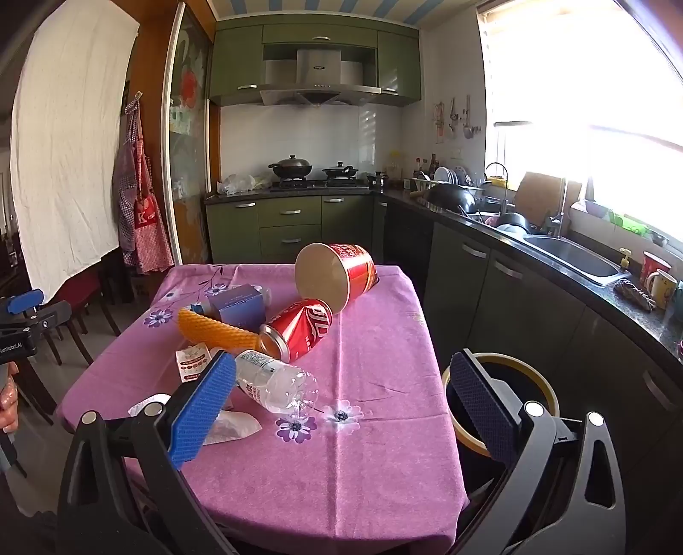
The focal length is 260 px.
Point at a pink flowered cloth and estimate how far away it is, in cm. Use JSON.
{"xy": [363, 448], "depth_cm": 24.0}
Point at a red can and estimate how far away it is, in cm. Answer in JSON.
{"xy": [299, 327], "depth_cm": 36.4}
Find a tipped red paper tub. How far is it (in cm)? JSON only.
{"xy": [337, 276], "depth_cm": 43.9}
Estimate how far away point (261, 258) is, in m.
1.961
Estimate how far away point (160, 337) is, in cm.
39.5
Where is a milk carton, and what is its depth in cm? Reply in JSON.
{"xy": [192, 361], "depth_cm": 31.4}
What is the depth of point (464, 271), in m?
0.935
